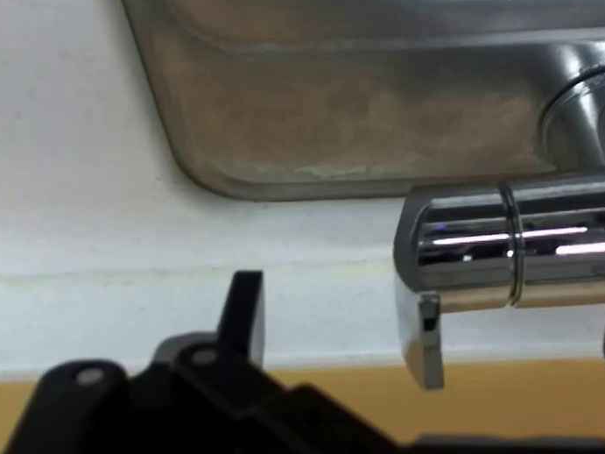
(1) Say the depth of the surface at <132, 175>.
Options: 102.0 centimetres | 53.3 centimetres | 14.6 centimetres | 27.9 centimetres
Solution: 27.9 centimetres
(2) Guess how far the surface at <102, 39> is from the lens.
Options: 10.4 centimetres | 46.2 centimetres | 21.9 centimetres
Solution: 21.9 centimetres
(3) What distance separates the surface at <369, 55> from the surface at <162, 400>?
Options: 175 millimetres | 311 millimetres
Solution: 175 millimetres
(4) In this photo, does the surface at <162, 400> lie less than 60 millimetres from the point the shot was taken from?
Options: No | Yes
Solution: No
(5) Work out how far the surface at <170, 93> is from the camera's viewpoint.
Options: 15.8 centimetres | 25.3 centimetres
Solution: 25.3 centimetres
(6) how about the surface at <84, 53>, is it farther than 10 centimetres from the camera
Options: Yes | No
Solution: Yes
